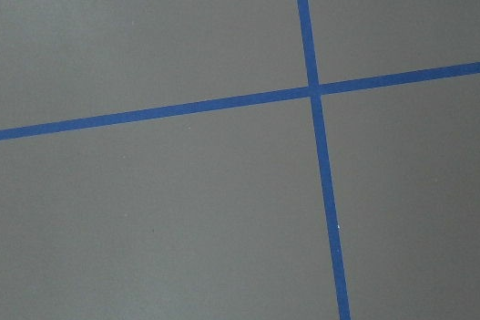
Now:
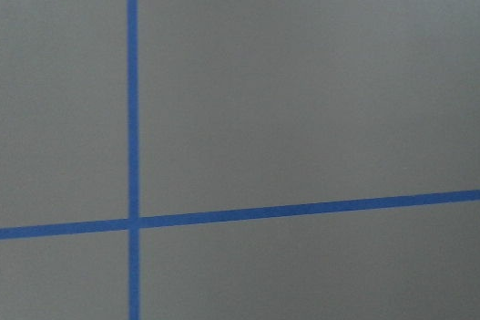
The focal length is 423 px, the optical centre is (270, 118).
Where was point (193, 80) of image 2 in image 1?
out of view
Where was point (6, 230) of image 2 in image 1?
[190, 106]
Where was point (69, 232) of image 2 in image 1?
[249, 105]
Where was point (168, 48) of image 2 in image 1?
out of view
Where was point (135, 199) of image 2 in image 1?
[309, 68]
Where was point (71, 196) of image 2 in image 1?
[247, 70]
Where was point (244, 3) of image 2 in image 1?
out of view
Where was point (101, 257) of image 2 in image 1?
[282, 126]
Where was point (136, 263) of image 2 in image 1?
[316, 131]
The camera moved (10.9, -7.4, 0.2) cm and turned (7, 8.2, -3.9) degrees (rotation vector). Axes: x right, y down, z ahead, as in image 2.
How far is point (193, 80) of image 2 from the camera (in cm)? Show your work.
In image 1: out of view, so can't triangulate
Depth ≈ 41.9 cm
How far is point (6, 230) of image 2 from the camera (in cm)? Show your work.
In image 1: (190, 106)
Lens distortion: small
Without the rotation = (190, 106) rotated by (-7, -8.2, 3.9) degrees = (124, 151)
Disparity in x = 124 - 6 = 118 px
Pixels from centre = 124 - 270 = -146 px
Depth = (focal length × move right - pixels from centre × move ahead) / disparity = (423 × 10.9 - (-146) × 0.2) / 118 = (4610.7 - (-29.2)) / 118 = 4639.9 / 118 = 39.3 cm
